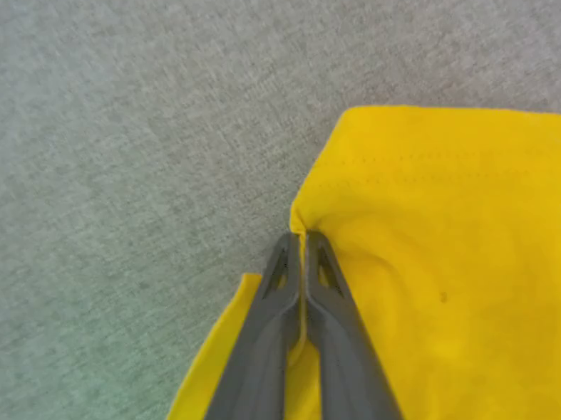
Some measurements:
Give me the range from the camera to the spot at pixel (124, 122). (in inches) Somewhere near 3.2 inches.
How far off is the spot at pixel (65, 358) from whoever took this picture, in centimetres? 8.3 centimetres.
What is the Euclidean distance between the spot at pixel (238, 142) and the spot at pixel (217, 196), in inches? roughly 0.5 inches
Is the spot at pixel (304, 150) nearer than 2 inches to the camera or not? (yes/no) no
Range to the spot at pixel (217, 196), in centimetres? Looks like 8.4 centimetres.
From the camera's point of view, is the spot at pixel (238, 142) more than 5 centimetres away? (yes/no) yes
